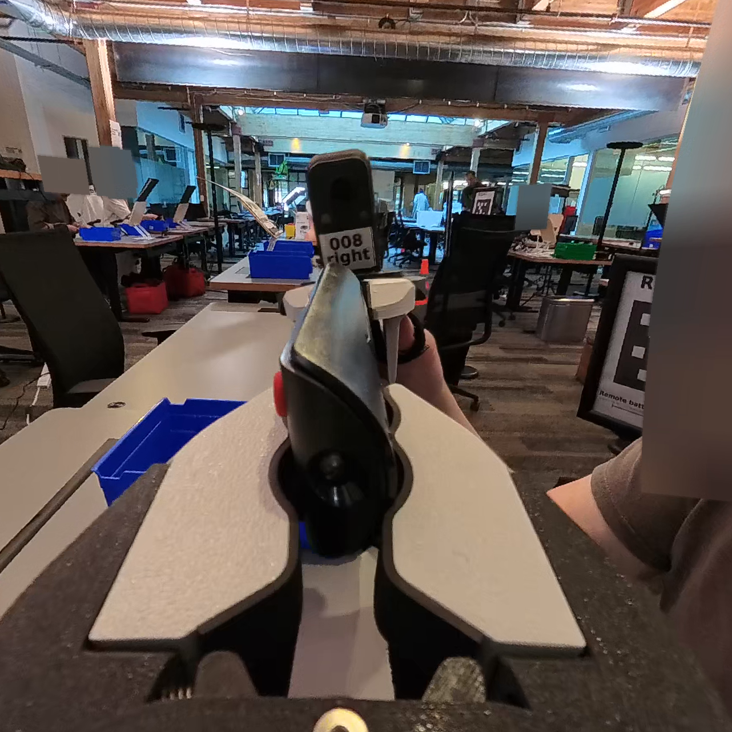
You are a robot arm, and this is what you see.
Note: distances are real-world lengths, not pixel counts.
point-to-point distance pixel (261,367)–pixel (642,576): 976 millimetres
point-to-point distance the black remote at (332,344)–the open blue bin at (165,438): 634 millimetres
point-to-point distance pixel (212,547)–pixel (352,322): 63 millimetres
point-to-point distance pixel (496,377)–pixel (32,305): 2833 millimetres
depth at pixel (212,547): 72 millimetres
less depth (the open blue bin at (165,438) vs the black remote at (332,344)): the black remote
